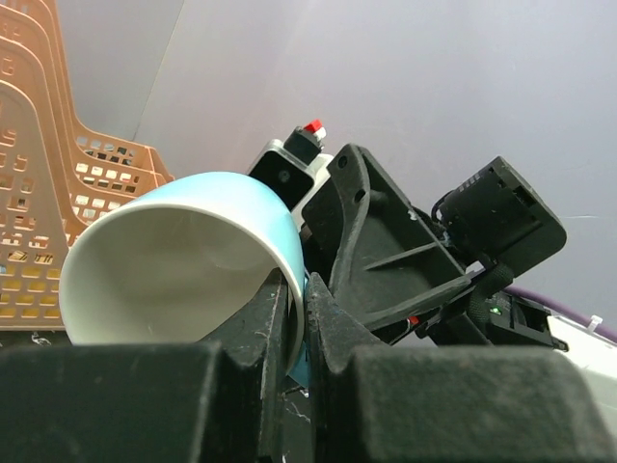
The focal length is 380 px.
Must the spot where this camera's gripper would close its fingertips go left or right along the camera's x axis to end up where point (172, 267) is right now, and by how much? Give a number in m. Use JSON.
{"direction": "left", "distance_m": 0.059}

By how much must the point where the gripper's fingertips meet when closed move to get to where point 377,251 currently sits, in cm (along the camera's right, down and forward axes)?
(3.8, -1.1, 3.1)

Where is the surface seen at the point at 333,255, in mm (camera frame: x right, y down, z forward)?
(19, 13, 232)

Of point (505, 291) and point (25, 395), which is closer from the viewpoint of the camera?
point (25, 395)

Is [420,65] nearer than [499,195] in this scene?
No

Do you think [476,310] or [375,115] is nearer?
[476,310]

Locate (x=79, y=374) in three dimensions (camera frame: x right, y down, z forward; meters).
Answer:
(-0.019, 0.012, 0.033)

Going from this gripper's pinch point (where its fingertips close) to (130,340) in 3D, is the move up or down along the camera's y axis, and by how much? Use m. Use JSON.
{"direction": "down", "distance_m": 0.024}

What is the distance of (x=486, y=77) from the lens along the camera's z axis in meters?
0.48

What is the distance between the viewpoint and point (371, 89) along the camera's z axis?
55.2 centimetres

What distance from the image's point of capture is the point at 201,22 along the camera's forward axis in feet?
2.22

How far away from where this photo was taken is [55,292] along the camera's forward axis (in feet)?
1.29

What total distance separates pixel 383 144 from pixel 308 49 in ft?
0.63

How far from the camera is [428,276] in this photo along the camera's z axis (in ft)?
0.61

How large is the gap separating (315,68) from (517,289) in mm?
442

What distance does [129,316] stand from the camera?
0.16m

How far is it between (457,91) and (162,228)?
466mm

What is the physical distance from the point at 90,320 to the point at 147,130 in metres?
0.75

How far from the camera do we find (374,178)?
21.0cm

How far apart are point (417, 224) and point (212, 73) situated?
2.010 ft

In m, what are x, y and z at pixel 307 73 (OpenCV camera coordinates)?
(0.009, -0.253, 0.595)

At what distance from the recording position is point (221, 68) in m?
0.67

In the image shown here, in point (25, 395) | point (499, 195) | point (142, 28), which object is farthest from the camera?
point (142, 28)

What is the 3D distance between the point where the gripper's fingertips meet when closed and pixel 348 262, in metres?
0.02

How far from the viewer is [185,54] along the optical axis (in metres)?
0.71

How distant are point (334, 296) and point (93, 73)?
27.94 inches

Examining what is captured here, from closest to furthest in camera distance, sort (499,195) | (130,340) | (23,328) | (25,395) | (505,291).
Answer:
(25,395), (130,340), (499,195), (505,291), (23,328)
